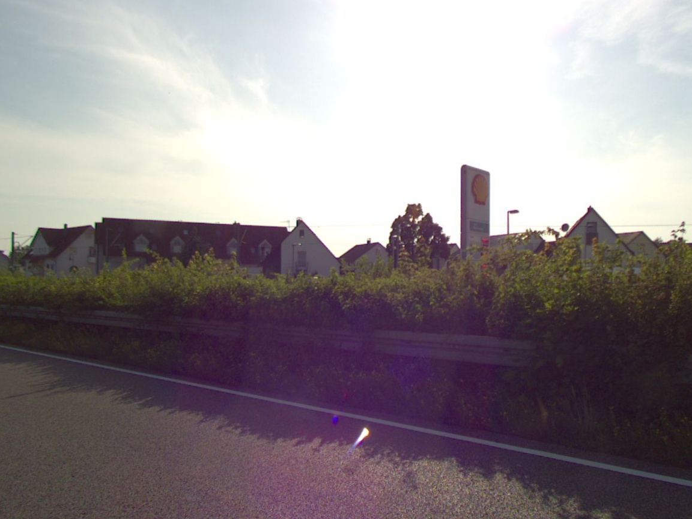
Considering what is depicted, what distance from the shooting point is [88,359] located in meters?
11.2

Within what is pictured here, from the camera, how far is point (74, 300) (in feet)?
43.3

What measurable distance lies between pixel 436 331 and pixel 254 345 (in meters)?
3.29

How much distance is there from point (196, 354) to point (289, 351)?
1772 millimetres

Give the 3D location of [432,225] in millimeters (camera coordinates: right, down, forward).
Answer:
(7830, -2973, 53870)

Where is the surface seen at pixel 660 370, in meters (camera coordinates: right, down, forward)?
(2.73, 0.94, 5.09)

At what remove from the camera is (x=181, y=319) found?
10351 mm

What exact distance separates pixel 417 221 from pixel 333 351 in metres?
47.1

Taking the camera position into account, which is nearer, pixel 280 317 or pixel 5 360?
pixel 280 317

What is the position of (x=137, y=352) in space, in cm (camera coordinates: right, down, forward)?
(-367, 160, 1069)

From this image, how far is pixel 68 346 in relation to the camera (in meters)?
12.1

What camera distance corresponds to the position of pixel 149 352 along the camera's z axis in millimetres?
10903

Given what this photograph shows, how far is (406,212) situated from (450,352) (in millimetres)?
48334

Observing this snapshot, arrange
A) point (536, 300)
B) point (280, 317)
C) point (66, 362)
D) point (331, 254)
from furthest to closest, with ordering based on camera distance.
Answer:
point (331, 254) → point (66, 362) → point (280, 317) → point (536, 300)

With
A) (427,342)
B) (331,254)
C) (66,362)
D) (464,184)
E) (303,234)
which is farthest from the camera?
(303,234)

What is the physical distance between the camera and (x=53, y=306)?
13677 millimetres

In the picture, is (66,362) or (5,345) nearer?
(66,362)

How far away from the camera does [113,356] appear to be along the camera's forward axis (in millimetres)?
11183

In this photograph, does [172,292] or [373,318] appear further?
[172,292]

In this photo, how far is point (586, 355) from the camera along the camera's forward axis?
18.4ft

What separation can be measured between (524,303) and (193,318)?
19.3 ft

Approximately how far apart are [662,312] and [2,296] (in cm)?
1677

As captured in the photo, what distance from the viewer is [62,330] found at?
13.3 m
